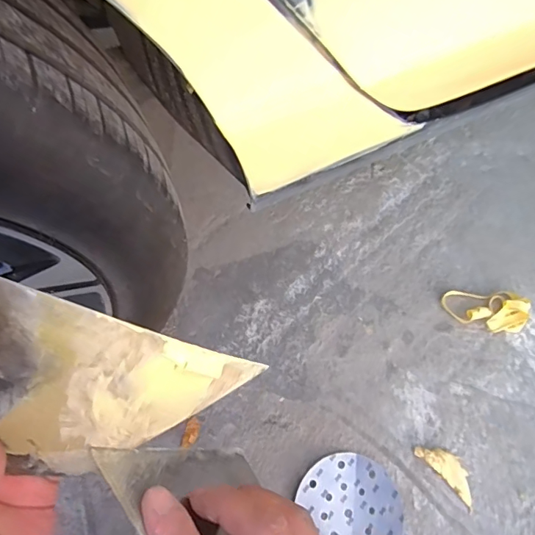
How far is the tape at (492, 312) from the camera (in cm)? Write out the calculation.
Opposite edges: (441, 306), (531, 309)
True span ≈ 13.4 cm
Apparent span = sqrt((531 - 441)^2 + (309 - 306)^2) = 90 px
Focal length ≈ 470 px
Distance = focal length * true span / apparent span = 470 * 13.4 / 90 = 70.0 cm
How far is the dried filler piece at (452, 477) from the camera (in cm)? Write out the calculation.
Opposite edges: (414, 448), (472, 506)
True span ≈ 10.9 cm
Apparent span = sqrt((472 - 414)^2 + (506 - 448)^2) = 82 px
Distance = focal length * true span / apparent span = 470 * 10.9 / 82 = 62.5 cm
